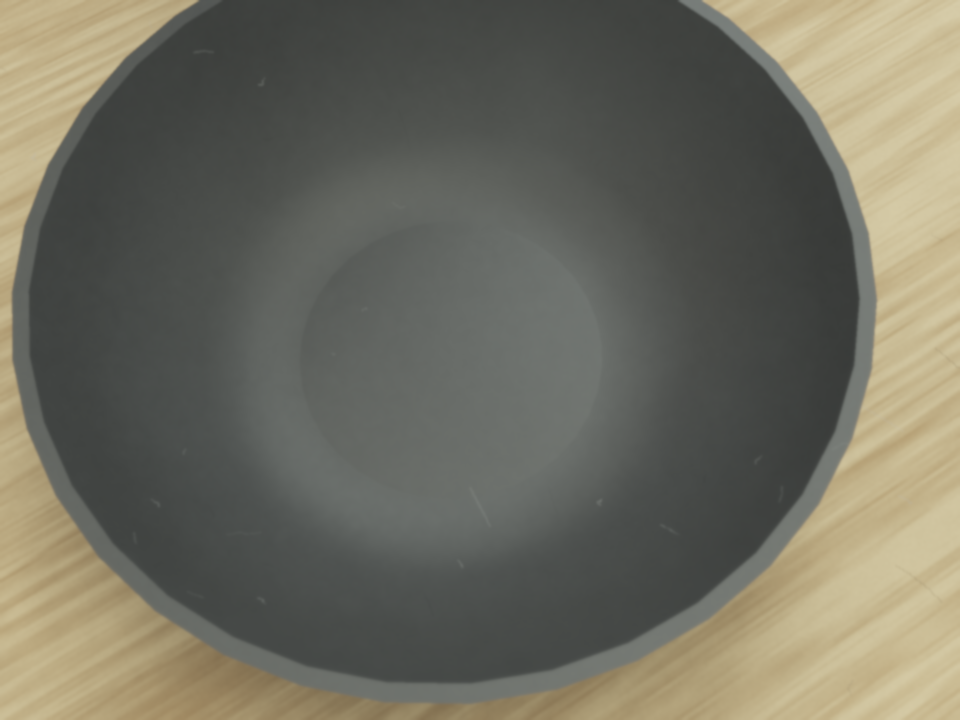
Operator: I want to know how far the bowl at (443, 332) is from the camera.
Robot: Approximately 0.255 m.
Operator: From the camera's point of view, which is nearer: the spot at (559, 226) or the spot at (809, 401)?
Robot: Should be the spot at (809, 401).
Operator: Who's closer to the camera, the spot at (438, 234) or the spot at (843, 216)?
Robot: The spot at (843, 216) is nearer.
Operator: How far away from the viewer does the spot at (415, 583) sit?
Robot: Depth: 0.227 m.
